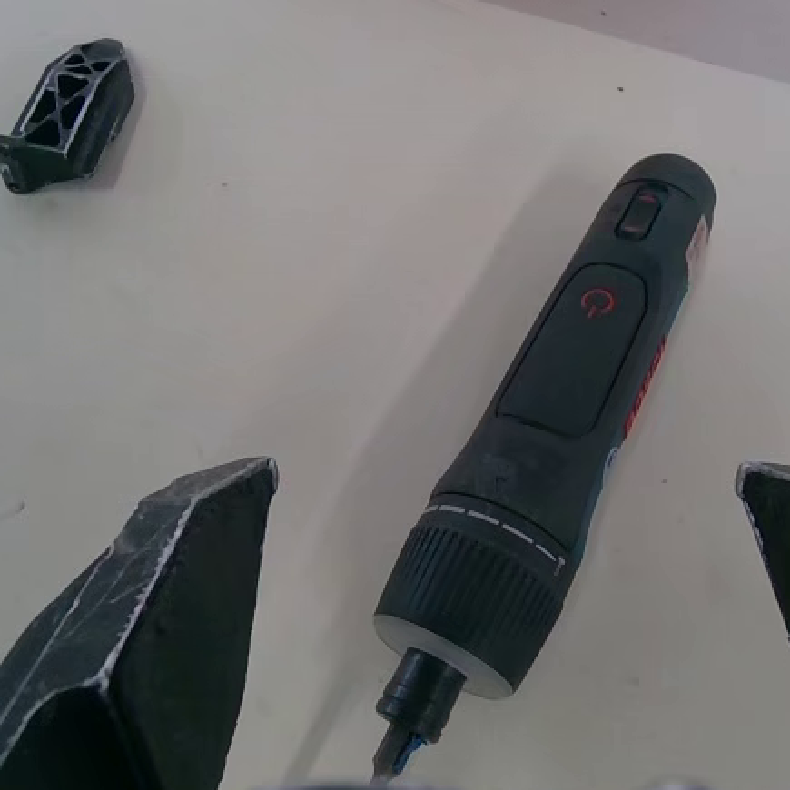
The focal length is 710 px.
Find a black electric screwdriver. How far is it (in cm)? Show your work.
Position in the image: (560, 471)
Edges: (471, 438), (596, 500)
Span in pixels = √((596 − 471)² + (500 − 438)²) = 140 px
Physical span ≈ 2.9 cm
Depth = focal length × physical span ÷ span in pixels = 710 × 2.9 ÷ 140 = 14.7 cm
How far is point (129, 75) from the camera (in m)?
0.23
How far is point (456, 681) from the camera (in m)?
0.13
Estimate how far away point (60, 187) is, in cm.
20.8
